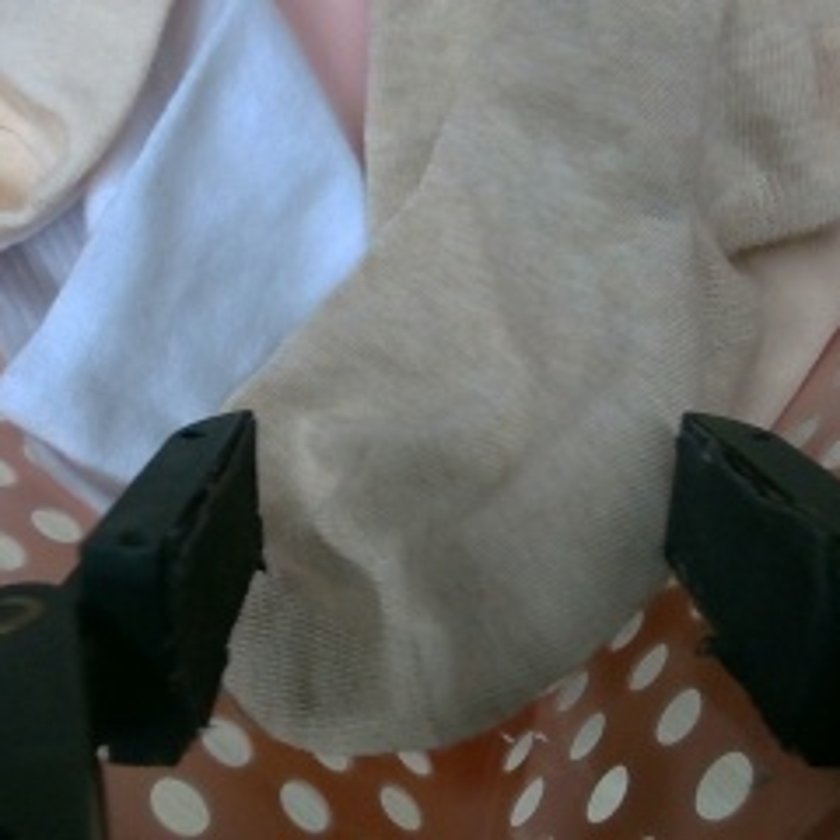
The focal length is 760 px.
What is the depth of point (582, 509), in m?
0.100
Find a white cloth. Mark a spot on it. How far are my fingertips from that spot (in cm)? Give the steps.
Where the fingertips would meet: at (461, 463), depth ~ 11.2 cm
White cloth: at (229, 218), depth ~ 13.6 cm
Ahead = object depth - fingertip depth = 13.6 - 11.2 = 2.4 cm
Right of the fingertips ~ -3.9 cm
Down from the fingertips ~ -4.2 cm
Total distance = sqrt(ahead**2 + right**2 + down**2) = sqrt(2.4**2 + (-3.9)**2 + (-4.2)**2) = 6.2 cm
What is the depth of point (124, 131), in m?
0.130
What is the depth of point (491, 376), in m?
0.107
